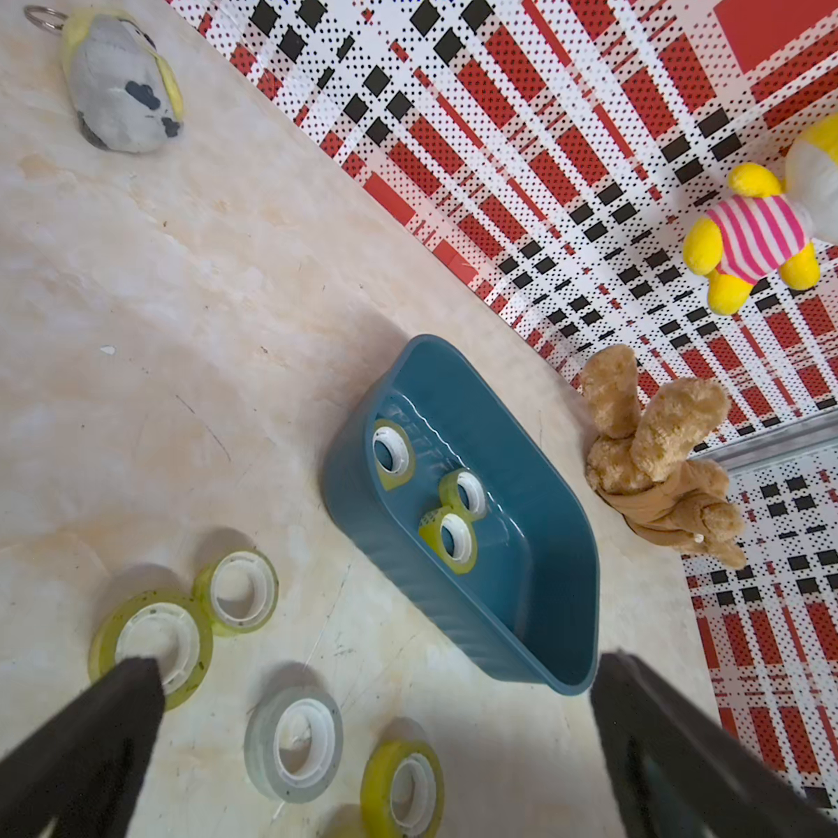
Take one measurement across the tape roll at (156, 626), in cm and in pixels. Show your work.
Actual size ≈ 5.0 cm
Edges: (102, 624), (209, 666)
Size in the image = √((209 − 102)² + (666 − 624)²) = 115 px
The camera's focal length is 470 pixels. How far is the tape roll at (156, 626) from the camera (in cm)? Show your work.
Distance from the camera = focal length × actual size ÷ size in the image = 470 × 5.0 ÷ 115 = 20.4 cm
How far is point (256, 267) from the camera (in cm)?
35.4
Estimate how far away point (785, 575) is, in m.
0.692
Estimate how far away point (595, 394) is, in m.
0.579
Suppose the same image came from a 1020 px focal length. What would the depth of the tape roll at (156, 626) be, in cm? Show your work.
Distance from the camera = focal length × actual size ÷ size in the image = 1020 × 5.0 ÷ 115 = 44.3 cm
